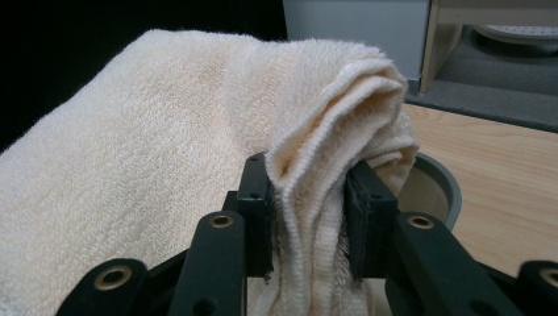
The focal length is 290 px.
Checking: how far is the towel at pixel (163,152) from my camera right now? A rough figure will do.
Roughly 10 centimeters.
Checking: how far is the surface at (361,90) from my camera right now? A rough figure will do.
Roughly 8 centimeters.
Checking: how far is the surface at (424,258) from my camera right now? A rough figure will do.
Roughly 6 centimeters.
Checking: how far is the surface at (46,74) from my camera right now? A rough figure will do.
Roughly 77 centimeters.
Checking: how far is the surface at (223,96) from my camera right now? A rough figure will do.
Roughly 10 centimeters.
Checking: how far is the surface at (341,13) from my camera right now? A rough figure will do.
Roughly 125 centimeters.
